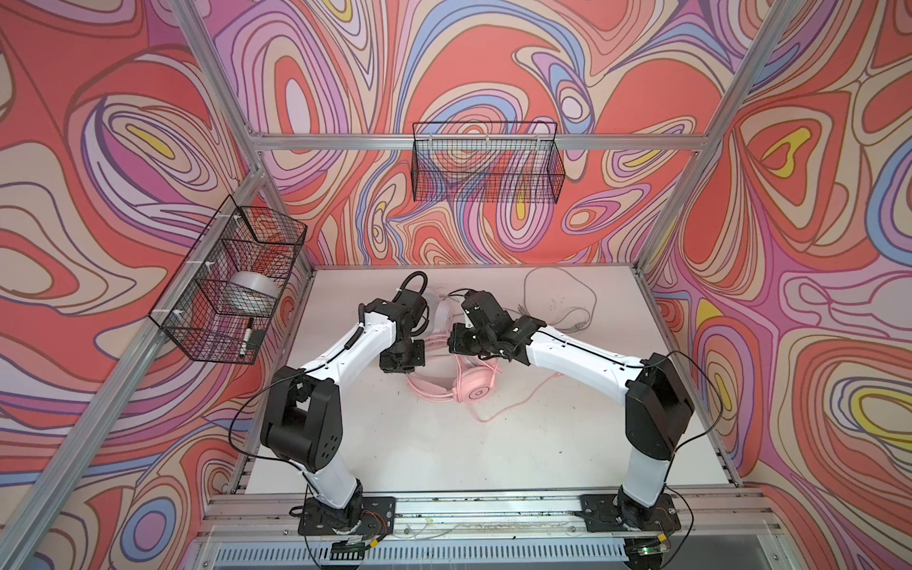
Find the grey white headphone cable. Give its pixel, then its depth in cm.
(595, 304), 114.1 cm
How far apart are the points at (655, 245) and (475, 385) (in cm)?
86.1
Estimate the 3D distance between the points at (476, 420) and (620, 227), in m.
0.806
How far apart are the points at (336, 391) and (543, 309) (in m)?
0.791
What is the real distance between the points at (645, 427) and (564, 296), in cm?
71.4
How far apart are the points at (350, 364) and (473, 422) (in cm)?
45.9
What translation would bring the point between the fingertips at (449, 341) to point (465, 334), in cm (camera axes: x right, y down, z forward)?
3.8, -2.7, -9.6
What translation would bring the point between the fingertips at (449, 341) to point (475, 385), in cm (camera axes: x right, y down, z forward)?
6.3, 9.2, -7.1
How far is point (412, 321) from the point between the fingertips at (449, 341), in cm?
19.9
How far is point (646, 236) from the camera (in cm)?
121.4
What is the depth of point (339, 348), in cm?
53.5
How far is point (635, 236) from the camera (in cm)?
121.2
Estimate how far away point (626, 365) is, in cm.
50.8
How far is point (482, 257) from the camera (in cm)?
126.5
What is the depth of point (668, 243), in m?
1.146
